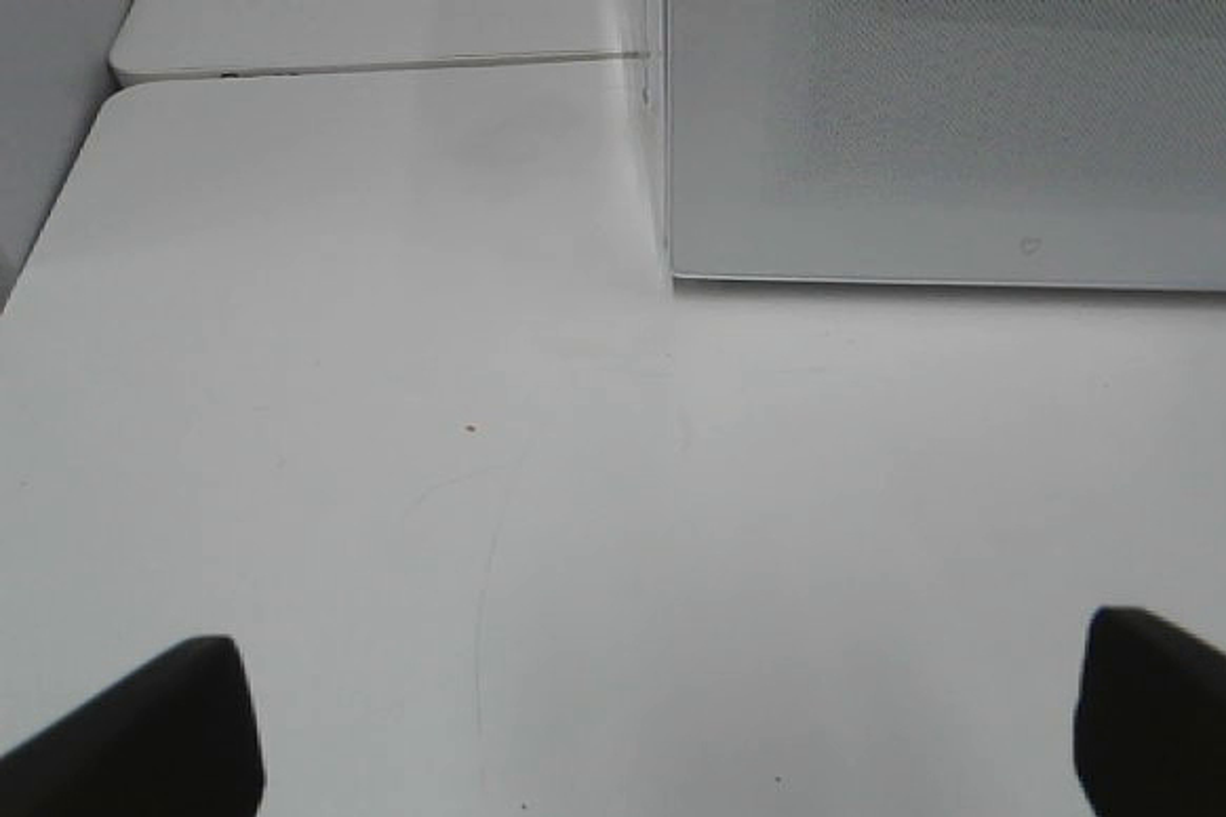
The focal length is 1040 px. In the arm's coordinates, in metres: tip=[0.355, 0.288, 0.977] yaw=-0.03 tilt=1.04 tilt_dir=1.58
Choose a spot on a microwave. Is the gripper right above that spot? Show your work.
Microwave: at (887, 142)
Where the gripper would land: below the picture
Gap right in the picture ≈ 0.096 m
Gap up in the picture ≈ 0.369 m
Picture right, in the arm's axes = (cos(yaw), sin(yaw)) = (cos(-0.03), sin(-0.03)) = (1.000, -0.030)
Picture up, in the arm's axes = (-sin(yaw), cos(yaw)) = (0.030, 1.000)
Move = gap right × picture right + gap up × picture up = 0.096 × (1.000, -0.030) + 0.369 × (0.030, 1.000) = (0.107, 0.366) m
Goal = tip + move = (0.355, 0.288) + (0.107, 0.366) = (0.462, 0.654) m
Length of the move = √(0.107² + 0.366²) = 0.381 m
Lined up (within 0.02 m)? 0.381 ≥ 0.02, so no
